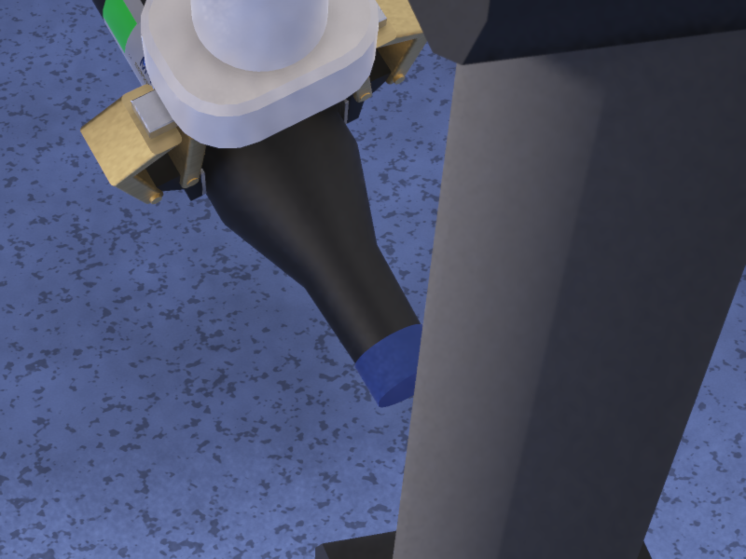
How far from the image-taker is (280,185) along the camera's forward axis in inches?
24.99

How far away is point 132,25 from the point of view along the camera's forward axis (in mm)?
664

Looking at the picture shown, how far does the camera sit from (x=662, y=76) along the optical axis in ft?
0.68

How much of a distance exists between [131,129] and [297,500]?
15.1 cm

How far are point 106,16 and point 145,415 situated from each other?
0.516 feet

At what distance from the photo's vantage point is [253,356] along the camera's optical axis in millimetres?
706

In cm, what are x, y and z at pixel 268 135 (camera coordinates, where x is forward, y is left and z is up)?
(59.5, 3.6, 5.0)

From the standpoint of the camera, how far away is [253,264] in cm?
75.3

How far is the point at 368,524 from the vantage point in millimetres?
633

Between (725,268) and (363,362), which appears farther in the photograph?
(363,362)

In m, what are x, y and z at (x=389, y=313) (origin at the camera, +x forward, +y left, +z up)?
(0.631, -0.006, -0.012)

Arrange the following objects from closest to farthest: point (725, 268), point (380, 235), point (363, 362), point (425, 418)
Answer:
1. point (725, 268)
2. point (425, 418)
3. point (363, 362)
4. point (380, 235)

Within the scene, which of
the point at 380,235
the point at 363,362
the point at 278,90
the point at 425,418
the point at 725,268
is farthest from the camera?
the point at 380,235

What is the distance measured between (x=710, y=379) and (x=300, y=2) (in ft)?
0.84

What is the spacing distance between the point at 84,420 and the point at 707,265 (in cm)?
46.8

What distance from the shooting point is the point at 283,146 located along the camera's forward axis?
63.5 centimetres

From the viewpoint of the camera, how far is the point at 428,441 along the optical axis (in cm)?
30.1

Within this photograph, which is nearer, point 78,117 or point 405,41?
point 405,41

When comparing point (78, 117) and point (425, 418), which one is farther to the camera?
point (78, 117)

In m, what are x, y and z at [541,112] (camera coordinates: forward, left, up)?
(0.220, -0.021, 0.021)

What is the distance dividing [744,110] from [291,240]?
16.96 inches

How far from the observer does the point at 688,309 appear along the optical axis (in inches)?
9.81

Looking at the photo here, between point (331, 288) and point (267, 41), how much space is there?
0.381ft
